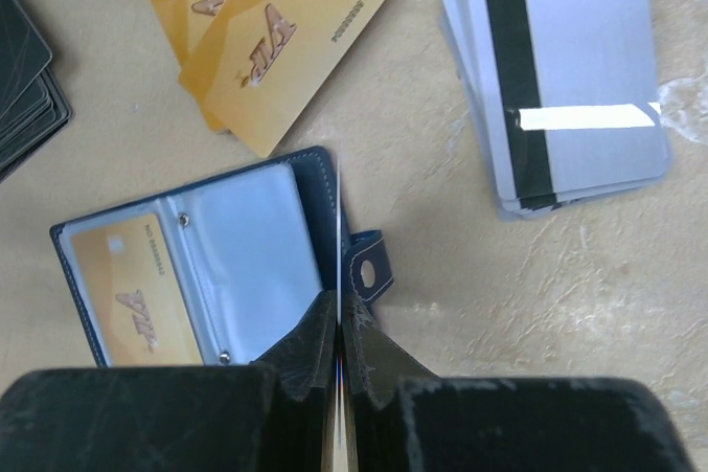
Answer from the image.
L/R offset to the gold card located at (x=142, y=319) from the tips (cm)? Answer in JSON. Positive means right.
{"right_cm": -9.9}
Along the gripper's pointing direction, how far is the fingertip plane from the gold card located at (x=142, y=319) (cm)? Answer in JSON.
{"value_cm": 3.8}
